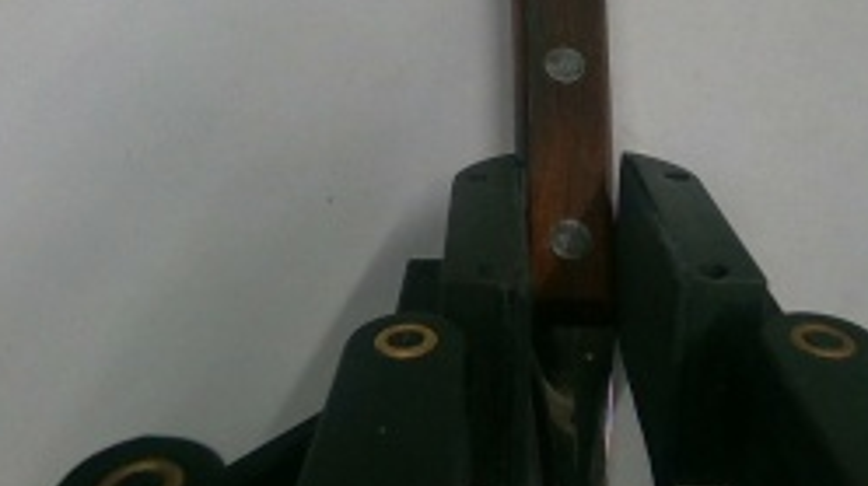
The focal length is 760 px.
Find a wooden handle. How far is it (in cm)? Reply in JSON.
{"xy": [558, 22], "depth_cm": 10.0}
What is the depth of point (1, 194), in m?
0.112
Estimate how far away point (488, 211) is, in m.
0.084
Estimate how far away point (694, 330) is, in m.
0.069
